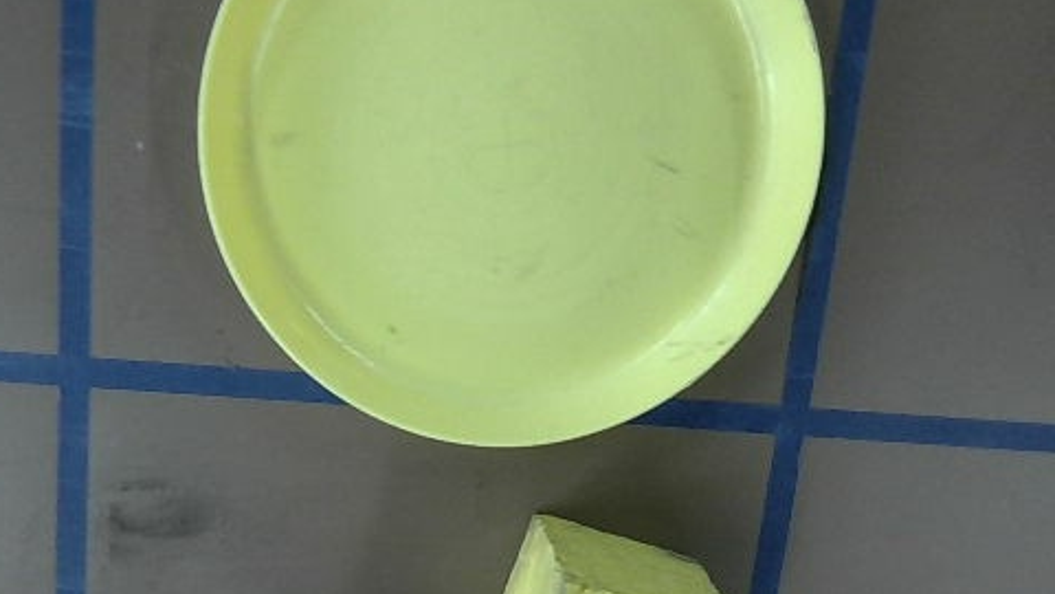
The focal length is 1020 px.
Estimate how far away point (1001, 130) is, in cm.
32.3
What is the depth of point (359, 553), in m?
0.344
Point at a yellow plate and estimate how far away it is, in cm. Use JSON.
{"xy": [511, 119], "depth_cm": 31.3}
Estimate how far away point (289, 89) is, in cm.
30.8
